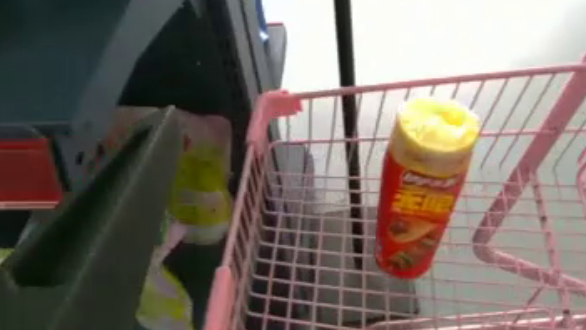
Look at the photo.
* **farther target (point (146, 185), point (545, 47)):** Point (545, 47)
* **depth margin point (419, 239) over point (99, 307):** 41.2 cm
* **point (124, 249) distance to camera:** 9.5 cm
